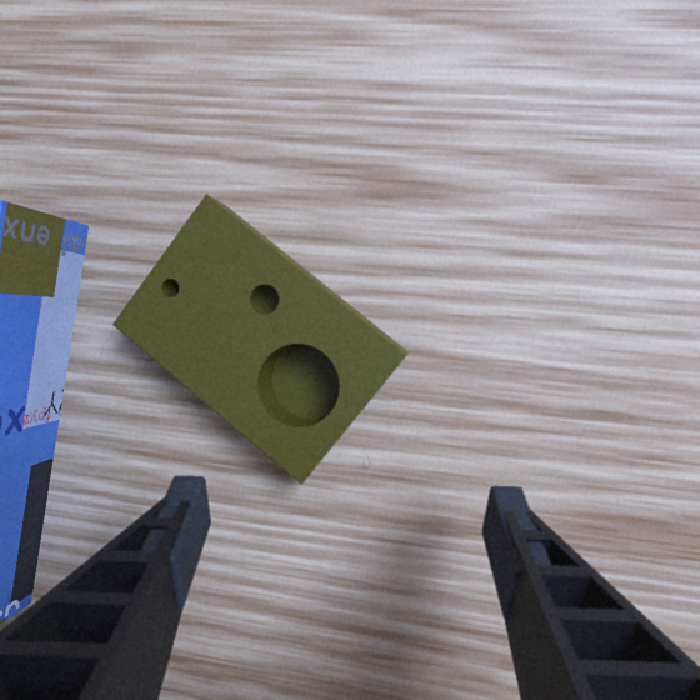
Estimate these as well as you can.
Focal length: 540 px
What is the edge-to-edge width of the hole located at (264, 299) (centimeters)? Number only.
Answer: 1.0
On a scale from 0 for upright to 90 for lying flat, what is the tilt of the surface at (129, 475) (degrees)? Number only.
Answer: 90
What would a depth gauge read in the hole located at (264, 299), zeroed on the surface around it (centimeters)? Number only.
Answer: 1.0
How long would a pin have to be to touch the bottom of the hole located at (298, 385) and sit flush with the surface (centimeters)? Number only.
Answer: 1.7
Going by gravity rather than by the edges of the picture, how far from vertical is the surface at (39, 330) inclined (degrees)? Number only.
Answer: 0
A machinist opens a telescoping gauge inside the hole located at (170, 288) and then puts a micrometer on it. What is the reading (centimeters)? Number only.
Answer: 0.7
